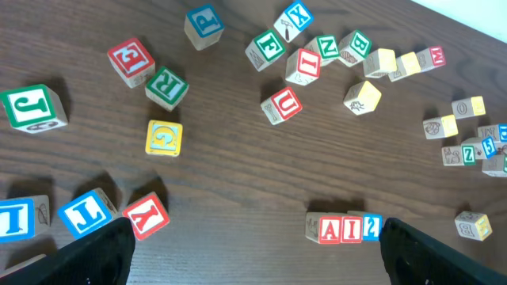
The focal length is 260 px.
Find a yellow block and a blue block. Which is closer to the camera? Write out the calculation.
Yellow block: at (164, 134), depth ~ 23.6 cm
Blue block: at (17, 208), depth ~ 19.4 cm
Depths: 19.4 < 23.6
Answer: blue block
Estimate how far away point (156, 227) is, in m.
0.227
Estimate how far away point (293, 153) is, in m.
0.316
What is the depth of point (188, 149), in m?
0.273
